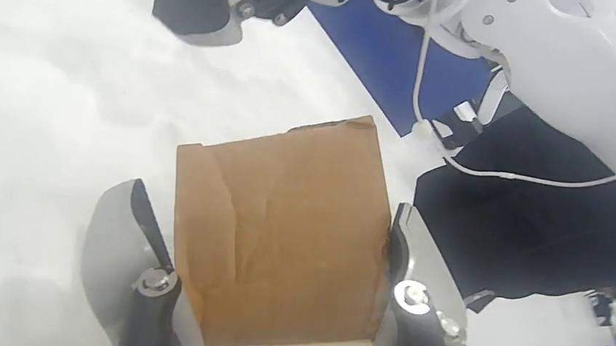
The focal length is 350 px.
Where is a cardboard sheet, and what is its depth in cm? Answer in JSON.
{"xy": [281, 225], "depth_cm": 11.8}
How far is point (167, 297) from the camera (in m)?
0.09
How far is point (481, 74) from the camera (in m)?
0.63
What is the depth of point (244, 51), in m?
0.38
